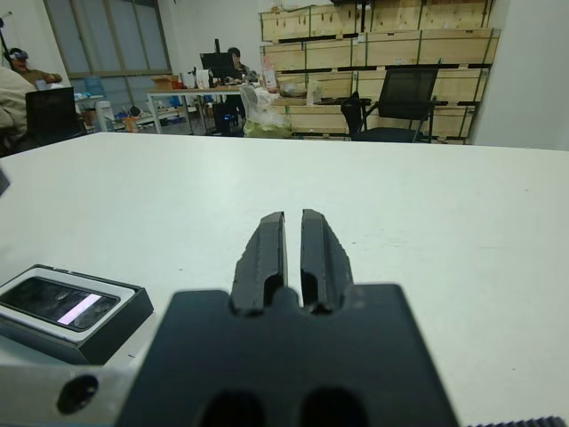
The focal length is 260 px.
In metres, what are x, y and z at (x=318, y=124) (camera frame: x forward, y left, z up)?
(2.448, -0.234, 0.958)

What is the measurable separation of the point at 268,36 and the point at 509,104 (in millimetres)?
2175

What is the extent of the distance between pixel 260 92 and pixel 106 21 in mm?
3231

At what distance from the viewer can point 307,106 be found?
2416 mm

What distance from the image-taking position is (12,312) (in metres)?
0.157

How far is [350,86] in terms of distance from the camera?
7.990ft

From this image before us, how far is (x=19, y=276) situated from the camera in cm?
18.8

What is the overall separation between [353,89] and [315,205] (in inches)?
98.79

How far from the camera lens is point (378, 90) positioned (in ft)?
7.724

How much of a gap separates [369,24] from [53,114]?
2559 millimetres

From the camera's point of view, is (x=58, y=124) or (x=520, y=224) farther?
(x=58, y=124)

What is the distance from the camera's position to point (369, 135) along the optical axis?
6.488 feet

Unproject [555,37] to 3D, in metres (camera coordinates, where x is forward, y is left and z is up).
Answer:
(1.547, -1.638, 1.192)

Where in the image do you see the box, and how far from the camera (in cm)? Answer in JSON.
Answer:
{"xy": [98, 334], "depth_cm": 14.6}

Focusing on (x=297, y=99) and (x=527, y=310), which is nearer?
(x=527, y=310)

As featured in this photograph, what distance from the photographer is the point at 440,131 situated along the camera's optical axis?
231.3 cm

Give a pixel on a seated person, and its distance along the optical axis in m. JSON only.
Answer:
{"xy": [13, 93], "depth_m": 1.578}

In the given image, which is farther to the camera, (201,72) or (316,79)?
(201,72)

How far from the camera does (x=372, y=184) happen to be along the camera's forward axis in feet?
1.233
